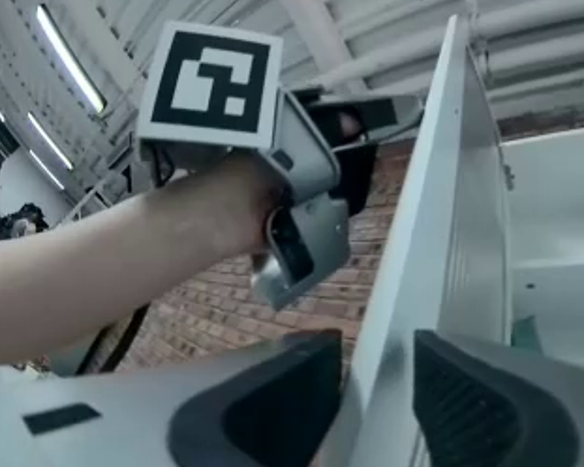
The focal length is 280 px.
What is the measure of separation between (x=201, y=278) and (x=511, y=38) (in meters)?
1.97

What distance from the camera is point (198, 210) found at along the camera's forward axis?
163mm

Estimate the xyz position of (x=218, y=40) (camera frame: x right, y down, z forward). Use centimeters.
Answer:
(-4.2, -9.5, 12.7)

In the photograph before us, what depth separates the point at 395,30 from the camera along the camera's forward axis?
116.9cm

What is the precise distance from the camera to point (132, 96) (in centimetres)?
255.6

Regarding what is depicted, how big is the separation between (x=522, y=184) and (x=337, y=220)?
1.979 ft

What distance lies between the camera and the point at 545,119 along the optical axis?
78.3cm

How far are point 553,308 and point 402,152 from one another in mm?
1013

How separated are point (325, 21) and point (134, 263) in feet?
5.25

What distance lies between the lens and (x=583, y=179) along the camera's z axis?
409 mm

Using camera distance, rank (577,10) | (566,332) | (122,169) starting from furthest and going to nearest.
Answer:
(122,169) → (577,10) → (566,332)

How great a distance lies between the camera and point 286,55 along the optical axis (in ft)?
5.33

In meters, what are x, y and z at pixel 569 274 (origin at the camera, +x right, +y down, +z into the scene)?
(0.380, 0.077, 0.280)

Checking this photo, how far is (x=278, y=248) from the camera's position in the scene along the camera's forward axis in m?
0.18

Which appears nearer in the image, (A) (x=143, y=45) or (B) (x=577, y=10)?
(B) (x=577, y=10)

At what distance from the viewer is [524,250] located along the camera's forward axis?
1.746ft

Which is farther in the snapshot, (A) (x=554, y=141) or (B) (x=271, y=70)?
(A) (x=554, y=141)
